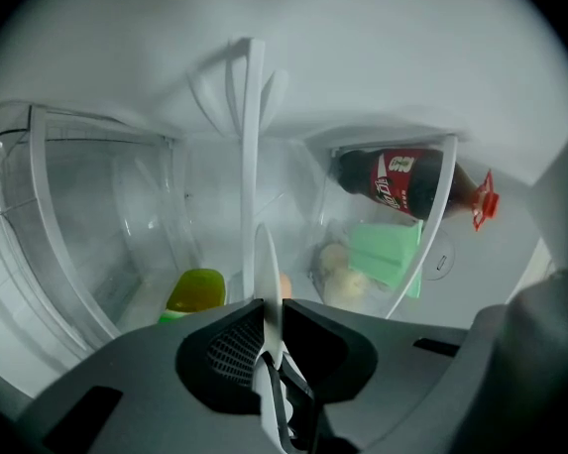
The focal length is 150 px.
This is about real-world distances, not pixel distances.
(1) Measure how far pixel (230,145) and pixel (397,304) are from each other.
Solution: 41.7 cm
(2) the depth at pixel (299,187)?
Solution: 36.4 cm
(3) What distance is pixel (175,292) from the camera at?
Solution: 24.8 cm
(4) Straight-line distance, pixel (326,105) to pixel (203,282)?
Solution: 36.7 cm
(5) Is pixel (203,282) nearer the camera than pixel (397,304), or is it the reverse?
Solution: Pixel (397,304)
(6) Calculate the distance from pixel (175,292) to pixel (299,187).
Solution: 36.6 cm
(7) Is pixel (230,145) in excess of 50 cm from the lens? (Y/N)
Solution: N
